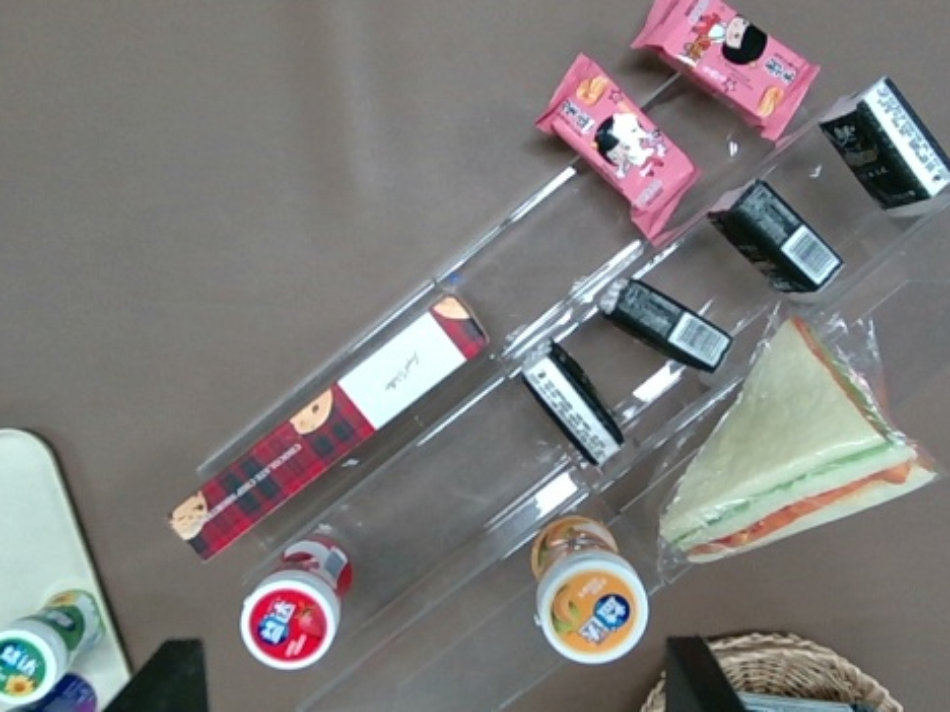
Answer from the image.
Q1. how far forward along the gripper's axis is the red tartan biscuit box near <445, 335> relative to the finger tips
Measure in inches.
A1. Approx. 13.7 in.

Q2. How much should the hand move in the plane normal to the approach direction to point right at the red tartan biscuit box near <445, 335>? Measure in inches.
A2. Left by 0.8 in and up by 1.4 in.

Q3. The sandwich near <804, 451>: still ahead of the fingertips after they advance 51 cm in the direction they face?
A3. No.

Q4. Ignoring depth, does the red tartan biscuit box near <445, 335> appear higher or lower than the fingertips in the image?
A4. Higher.

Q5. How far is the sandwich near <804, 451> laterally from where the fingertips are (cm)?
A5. Right by 16.2 cm.

